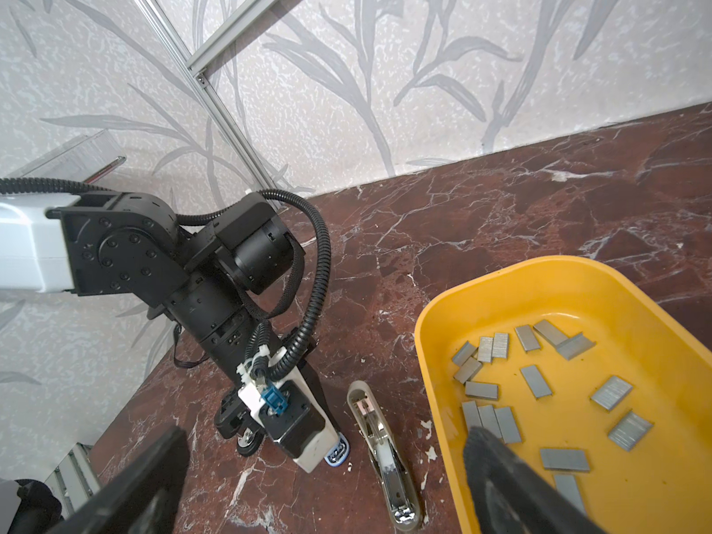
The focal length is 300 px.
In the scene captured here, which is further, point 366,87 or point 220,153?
point 220,153

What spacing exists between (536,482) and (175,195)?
82.6 cm

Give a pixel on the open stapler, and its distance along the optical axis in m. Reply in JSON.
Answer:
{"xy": [388, 467], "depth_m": 0.271}

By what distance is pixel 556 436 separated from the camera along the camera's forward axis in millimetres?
254

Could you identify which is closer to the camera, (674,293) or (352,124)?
(674,293)

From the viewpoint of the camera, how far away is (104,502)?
59 mm

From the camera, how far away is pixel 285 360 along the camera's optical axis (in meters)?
0.193

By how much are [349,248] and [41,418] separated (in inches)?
25.65

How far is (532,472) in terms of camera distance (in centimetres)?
7.7

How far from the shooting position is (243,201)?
254 mm

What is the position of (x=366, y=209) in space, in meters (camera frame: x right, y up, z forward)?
(0.017, 0.113, 0.643)

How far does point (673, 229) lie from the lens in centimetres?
33.7

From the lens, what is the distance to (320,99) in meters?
0.670

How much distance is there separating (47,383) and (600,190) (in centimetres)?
93.7

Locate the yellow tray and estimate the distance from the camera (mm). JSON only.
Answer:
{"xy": [670, 333], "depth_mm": 222}

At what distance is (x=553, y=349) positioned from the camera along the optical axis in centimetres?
30.1

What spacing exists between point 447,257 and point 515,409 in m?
0.210

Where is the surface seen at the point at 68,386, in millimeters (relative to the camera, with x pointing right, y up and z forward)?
(-568, -220, 530)

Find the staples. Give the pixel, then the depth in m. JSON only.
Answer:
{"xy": [536, 381], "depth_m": 0.283}

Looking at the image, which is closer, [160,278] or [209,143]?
[160,278]
